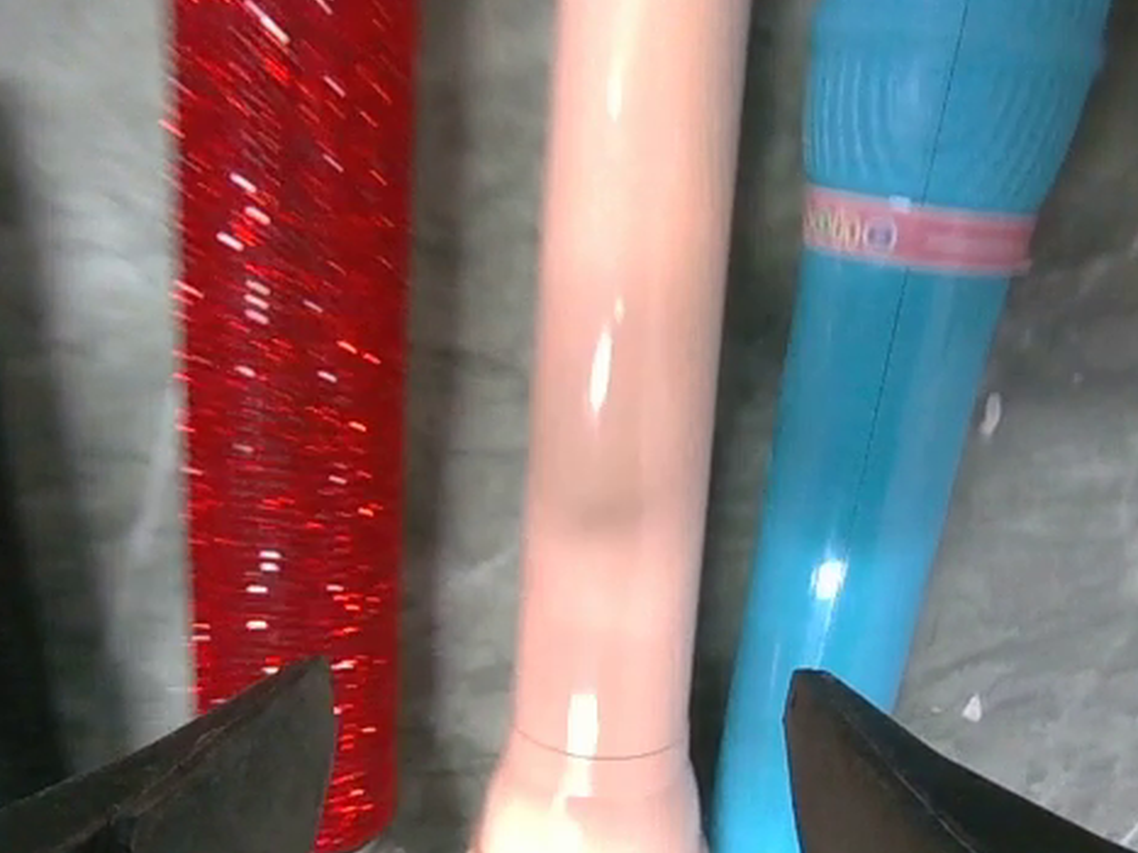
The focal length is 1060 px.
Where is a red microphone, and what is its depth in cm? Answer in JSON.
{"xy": [293, 45], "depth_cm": 15.8}
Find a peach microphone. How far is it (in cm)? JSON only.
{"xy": [588, 851], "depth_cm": 19.7}
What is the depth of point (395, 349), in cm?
18.5
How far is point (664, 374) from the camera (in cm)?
17.9
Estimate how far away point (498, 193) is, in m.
0.198
